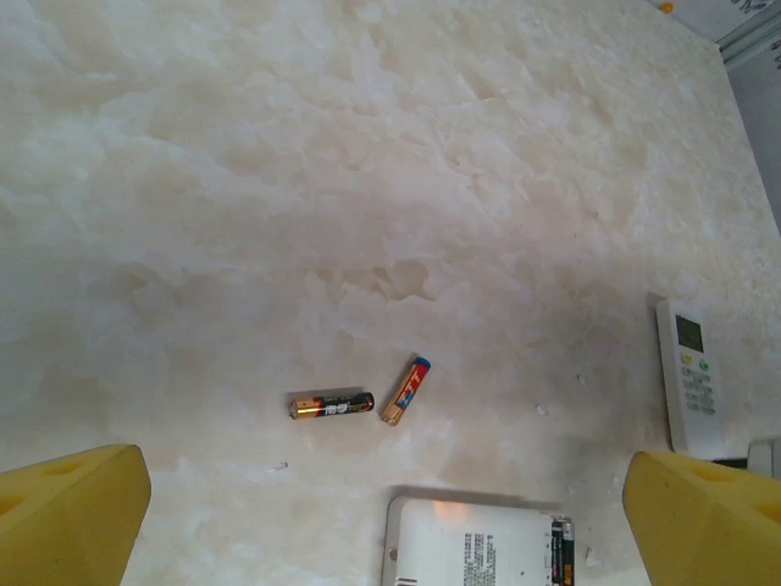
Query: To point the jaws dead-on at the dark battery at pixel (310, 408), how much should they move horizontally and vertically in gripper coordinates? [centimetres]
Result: 3.6 to the left and 7.9 down
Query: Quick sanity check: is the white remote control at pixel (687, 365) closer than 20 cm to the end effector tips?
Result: no
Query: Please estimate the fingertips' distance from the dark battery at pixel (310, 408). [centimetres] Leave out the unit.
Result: 14.5
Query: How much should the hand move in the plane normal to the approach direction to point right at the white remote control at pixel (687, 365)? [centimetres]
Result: 24.9 to the right and 15.1 down
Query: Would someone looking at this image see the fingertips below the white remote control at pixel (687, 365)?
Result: yes
